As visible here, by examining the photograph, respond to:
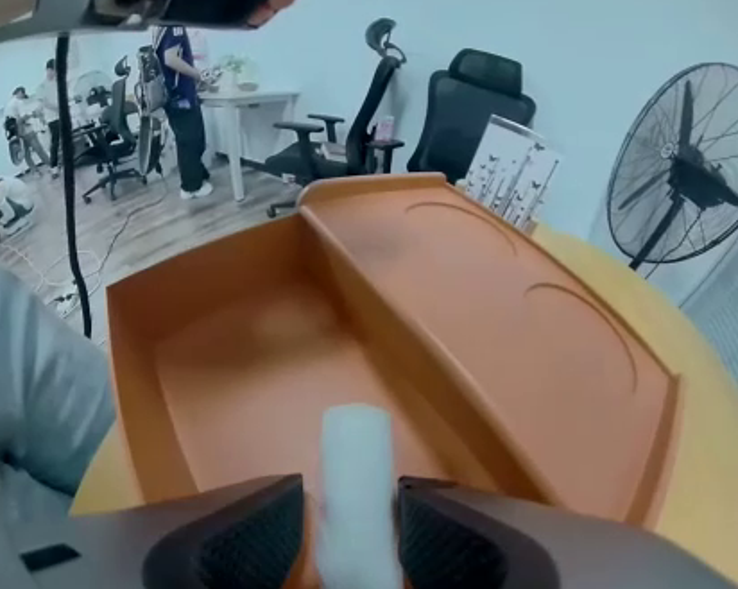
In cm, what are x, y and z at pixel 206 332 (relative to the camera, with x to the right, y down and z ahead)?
(-11.3, 2.3, 16.8)

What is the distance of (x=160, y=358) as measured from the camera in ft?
0.487

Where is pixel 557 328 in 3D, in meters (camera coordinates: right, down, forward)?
(0.106, 0.016, 0.135)

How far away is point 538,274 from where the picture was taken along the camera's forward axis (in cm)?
16.8

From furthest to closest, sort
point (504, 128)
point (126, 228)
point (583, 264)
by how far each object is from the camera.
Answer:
1. point (126, 228)
2. point (583, 264)
3. point (504, 128)

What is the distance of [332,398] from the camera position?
0.147m

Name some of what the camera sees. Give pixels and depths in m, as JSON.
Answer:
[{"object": "short white cylinder", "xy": [351, 500], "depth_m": 0.082}]

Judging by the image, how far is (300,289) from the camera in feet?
0.672

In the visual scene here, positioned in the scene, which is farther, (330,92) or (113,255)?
(330,92)

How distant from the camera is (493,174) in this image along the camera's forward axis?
0.293m

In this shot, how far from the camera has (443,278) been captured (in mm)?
149

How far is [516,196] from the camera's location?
11.24 inches

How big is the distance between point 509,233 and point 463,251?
0.060m

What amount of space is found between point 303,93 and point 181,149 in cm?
99.9

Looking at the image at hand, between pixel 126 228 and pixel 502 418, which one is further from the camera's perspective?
pixel 126 228

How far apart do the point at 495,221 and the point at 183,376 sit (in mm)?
256

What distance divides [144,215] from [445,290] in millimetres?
2497

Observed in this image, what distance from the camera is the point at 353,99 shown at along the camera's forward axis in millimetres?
1646
